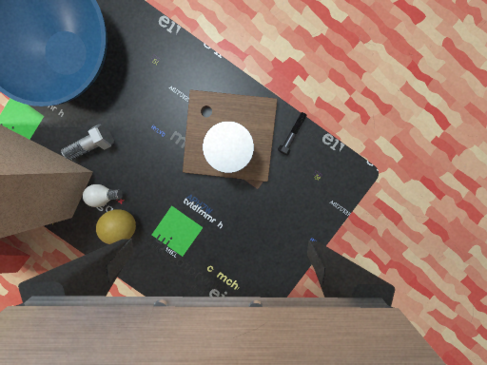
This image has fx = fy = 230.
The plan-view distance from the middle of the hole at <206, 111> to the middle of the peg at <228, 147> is 0.05 meters.
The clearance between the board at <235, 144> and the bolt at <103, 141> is 0.08 meters.
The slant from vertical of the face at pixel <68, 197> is 0 degrees.
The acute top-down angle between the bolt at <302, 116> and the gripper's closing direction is 63 degrees.
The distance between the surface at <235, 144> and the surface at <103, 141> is 0.15 meters.
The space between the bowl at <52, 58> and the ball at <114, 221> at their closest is 0.12 meters.
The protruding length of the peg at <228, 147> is 0.05 meters.
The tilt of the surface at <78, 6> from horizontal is 38 degrees.
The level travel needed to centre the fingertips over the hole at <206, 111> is 0.12 meters.
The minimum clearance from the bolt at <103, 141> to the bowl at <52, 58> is 0.03 meters.
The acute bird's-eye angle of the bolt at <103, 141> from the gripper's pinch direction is 26 degrees.
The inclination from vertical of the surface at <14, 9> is 50 degrees.
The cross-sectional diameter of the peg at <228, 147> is 0.05 meters.
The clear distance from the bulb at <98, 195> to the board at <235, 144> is 0.08 meters.
